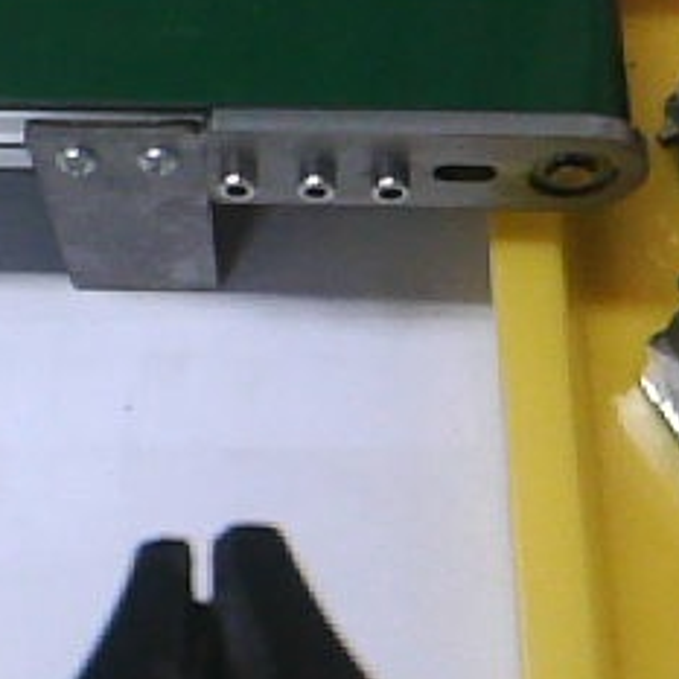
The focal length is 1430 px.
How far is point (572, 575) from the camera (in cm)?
26.9
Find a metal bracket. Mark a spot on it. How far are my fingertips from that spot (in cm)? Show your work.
Where the fingertips would meet: pixel (234, 648), depth ≈ 11.7 cm
Metal bracket: pixel (126, 185), depth ≈ 28.2 cm
Ahead = object depth - fingertip depth = 28.2 - 11.7 = 16.5 cm
Right of the fingertips ≈ -1.7 cm
Down from the fingertips ≈ -4.6 cm
Total distance = sqrt(ahead^2 + right^2 + down^2) = sqrt(16.5^2 + (-1.7)^2 + (-4.6)^2) = 17.2 cm
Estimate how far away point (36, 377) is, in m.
0.32
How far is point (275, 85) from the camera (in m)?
0.27
